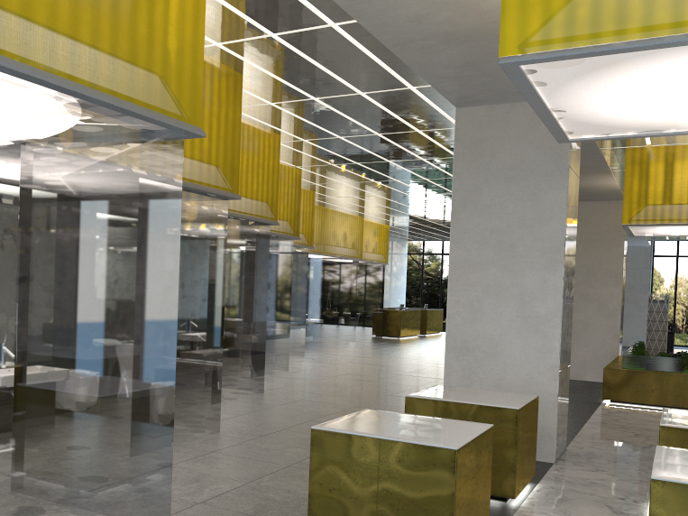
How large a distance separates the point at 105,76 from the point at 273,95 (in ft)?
27.5

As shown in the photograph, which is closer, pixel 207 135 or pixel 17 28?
pixel 17 28

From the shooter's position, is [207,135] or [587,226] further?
[587,226]

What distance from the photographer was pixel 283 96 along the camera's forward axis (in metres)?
14.4

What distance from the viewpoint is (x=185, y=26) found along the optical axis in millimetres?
7142

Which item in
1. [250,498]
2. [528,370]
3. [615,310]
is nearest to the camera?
[250,498]

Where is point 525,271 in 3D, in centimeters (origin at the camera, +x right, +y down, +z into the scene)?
(260, 22, 1269)

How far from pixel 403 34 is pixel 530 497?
18.7 ft

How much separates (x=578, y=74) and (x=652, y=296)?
1673 cm

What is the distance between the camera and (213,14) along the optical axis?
999cm

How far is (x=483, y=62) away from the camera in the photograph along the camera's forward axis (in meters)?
10.7

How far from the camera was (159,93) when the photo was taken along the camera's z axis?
6.74 meters

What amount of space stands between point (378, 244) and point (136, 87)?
114 feet

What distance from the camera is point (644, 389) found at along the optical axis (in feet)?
65.1

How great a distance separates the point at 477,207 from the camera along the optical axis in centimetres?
1297

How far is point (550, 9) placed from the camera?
6134 mm

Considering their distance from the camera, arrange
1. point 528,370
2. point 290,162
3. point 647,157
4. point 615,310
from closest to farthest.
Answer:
point 528,370 → point 647,157 → point 290,162 → point 615,310

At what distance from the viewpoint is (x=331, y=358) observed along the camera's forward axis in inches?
1101

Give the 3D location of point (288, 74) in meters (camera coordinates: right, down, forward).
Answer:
(-0.90, -2.98, 12.90)

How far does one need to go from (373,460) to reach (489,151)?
7118 millimetres

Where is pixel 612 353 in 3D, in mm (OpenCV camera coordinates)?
(7595, 2861, 25407)

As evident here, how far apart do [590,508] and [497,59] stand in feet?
18.0

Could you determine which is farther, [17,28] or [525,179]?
[525,179]
